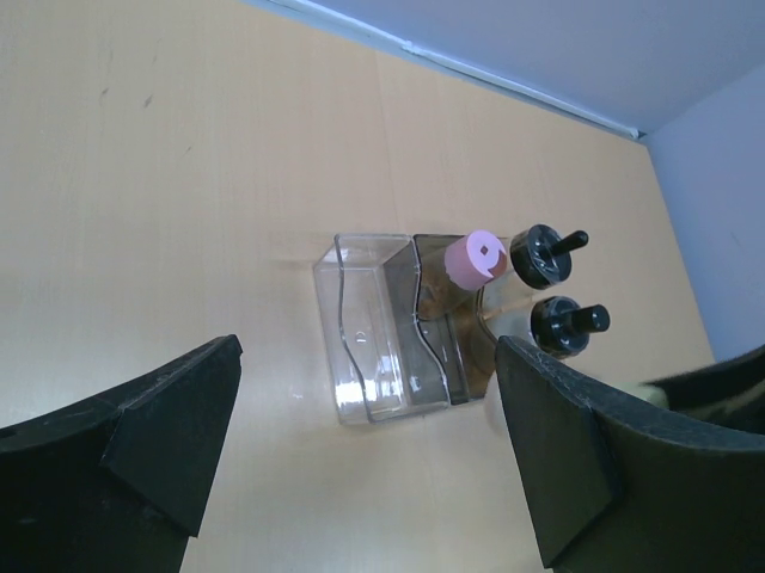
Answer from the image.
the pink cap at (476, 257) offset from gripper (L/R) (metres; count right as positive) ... 0.08
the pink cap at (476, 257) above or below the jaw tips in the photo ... above
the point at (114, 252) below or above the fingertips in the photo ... above
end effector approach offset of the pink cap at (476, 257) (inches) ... 8
